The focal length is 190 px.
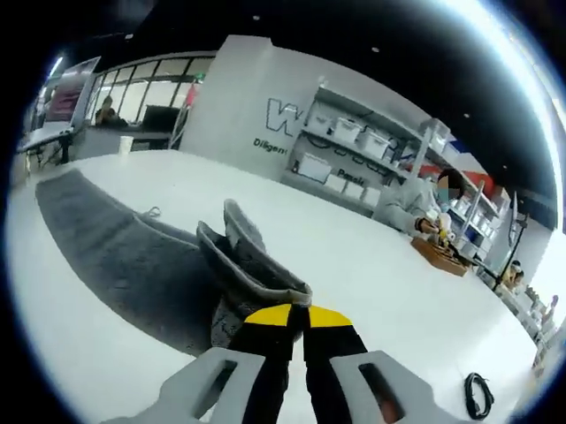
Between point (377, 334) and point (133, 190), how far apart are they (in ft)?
1.915

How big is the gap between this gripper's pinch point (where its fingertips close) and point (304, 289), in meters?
0.011

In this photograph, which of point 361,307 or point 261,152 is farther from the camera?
point 261,152

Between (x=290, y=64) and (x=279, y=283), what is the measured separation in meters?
2.982

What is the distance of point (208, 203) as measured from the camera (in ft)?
1.438

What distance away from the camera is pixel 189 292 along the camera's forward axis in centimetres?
18.0

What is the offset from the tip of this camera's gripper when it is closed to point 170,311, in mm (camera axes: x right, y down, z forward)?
(-137, 39, 18)

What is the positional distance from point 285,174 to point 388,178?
1612mm

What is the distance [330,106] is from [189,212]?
8.191 ft

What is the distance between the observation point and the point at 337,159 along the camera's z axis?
2.496m

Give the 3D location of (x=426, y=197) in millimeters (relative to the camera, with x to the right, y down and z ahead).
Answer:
(921, -155, 1035)

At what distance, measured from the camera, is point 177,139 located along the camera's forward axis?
2155 mm

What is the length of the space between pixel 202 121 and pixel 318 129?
1664 mm

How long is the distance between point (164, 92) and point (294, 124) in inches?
111.48

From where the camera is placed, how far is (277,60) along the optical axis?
6.546 feet

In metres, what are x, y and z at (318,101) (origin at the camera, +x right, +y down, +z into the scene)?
(0.362, -1.621, 2.157)

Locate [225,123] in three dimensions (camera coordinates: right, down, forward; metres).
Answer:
(-0.937, -1.372, 2.273)

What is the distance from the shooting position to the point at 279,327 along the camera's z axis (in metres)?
0.081

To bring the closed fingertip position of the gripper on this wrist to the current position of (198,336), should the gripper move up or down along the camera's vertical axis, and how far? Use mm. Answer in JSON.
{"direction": "down", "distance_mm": 56}

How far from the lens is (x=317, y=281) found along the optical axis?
0.312 meters

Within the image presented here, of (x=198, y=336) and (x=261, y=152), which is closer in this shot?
(x=198, y=336)

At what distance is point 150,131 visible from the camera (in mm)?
1778

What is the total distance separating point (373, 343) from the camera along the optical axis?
204 millimetres

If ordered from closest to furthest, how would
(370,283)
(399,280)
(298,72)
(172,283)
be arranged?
(172,283)
(370,283)
(399,280)
(298,72)

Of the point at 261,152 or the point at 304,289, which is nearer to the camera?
the point at 304,289

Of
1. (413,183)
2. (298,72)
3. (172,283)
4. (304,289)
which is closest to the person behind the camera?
(304,289)

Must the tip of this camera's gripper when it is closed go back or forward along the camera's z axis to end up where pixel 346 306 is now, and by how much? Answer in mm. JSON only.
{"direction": "forward", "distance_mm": 140}
